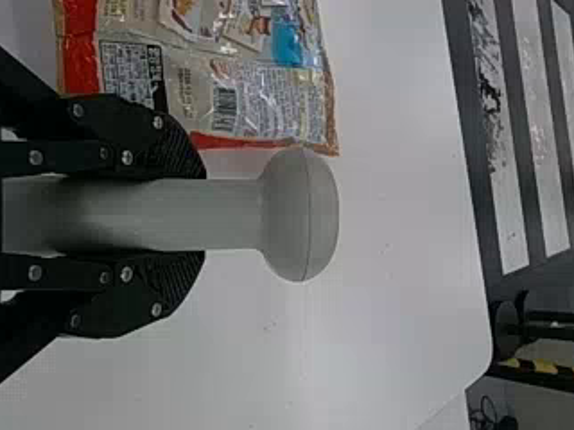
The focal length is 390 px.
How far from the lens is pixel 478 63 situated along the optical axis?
2.254 meters

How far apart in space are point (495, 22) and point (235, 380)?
2.974 metres

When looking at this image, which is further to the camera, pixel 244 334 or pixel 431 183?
pixel 431 183

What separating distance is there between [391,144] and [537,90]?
3106 millimetres

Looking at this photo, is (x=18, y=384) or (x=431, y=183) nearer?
(x=18, y=384)

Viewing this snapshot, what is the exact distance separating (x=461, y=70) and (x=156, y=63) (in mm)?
2275

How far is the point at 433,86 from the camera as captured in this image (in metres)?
0.530

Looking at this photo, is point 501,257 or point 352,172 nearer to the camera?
point 352,172

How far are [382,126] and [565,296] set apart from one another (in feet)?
10.338

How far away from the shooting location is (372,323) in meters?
0.409

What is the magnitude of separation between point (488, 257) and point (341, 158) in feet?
6.631

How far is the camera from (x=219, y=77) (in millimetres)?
272

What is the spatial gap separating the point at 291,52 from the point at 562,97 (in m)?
3.889

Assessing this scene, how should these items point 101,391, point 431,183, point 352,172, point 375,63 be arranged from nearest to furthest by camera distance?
point 101,391, point 352,172, point 375,63, point 431,183

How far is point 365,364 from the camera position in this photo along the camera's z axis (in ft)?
1.302

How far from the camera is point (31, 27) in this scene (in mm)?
257

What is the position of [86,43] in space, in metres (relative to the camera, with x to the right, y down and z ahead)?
(-0.118, -0.102, 0.244)

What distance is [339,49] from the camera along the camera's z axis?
42.5 cm

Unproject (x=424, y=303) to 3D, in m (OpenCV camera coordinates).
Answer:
(0.170, 0.110, 0.468)

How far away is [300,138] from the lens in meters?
0.323

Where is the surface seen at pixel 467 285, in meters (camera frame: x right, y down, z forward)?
(0.257, 0.101, 0.532)

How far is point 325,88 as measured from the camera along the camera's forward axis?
33.5cm

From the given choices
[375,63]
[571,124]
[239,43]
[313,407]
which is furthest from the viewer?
[571,124]
